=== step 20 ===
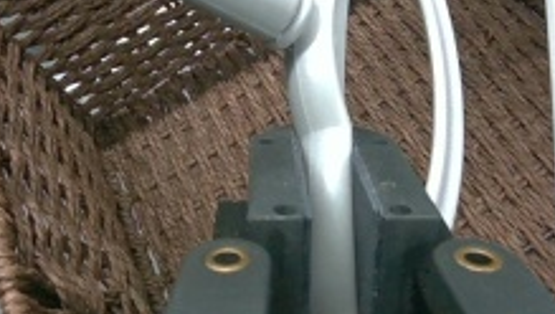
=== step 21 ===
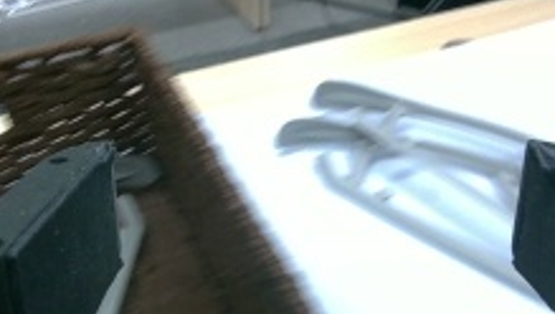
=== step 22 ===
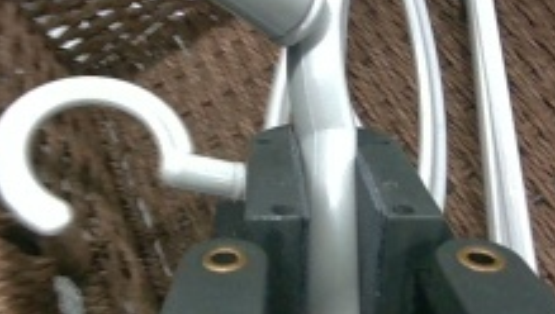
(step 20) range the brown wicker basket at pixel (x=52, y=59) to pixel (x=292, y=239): 9.3 in
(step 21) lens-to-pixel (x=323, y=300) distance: 13.1 in
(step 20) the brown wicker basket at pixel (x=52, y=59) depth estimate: 10.8 in
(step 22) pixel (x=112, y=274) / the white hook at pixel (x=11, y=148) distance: 2.4 in
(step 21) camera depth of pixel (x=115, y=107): 14.1 in
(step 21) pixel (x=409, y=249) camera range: 14.3 in
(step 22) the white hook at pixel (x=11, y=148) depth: 6.6 in
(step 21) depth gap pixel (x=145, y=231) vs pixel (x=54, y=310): 11.4 in
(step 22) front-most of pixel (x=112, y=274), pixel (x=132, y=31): pixel (x=112, y=274)
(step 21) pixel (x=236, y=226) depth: 9.5 in
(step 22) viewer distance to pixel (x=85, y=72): 11.5 in
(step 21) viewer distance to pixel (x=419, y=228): 14.7 in
